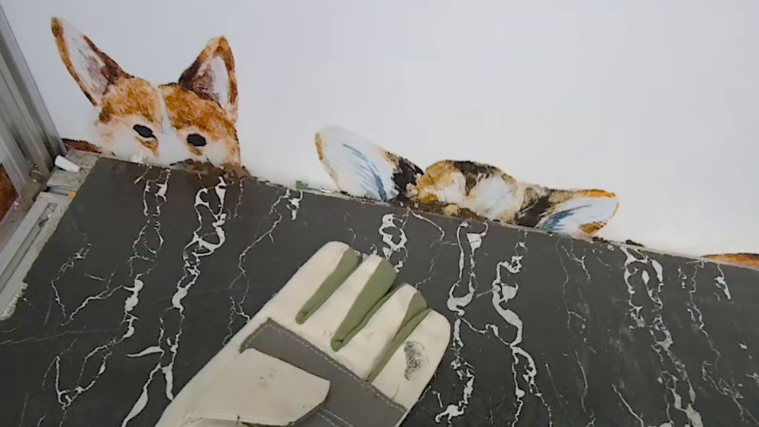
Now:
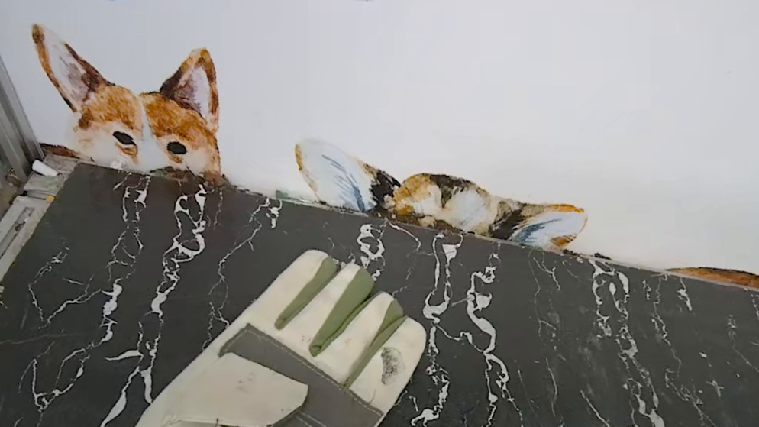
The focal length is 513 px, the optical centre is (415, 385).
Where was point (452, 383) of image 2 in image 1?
[477, 378]
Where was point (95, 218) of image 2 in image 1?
[116, 213]
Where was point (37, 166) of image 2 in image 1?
[60, 161]
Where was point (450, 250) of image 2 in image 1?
[474, 240]
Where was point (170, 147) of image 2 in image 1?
[190, 139]
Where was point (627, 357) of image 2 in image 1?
[661, 349]
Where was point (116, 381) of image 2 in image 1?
[138, 378]
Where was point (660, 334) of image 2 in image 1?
[697, 325]
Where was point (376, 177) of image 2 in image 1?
[398, 165]
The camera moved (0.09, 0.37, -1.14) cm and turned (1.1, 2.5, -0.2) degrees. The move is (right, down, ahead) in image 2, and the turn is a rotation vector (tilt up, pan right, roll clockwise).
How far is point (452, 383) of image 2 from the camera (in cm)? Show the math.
Match in image 1: (477, 378)
Lens distortion: small
With the camera's turn undone = (477, 378) rotated by (-1.1, -2.5, 0.2) degrees = (454, 388)
Disparity in y = 388 − 383 = 5 px, too small to triangulate
Depth ≈ 40.3 cm
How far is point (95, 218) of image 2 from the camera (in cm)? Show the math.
Match in image 1: (116, 213)
Lens distortion: small, but non-square pixels can throw off triangulation
Depth ≈ 42.9 cm
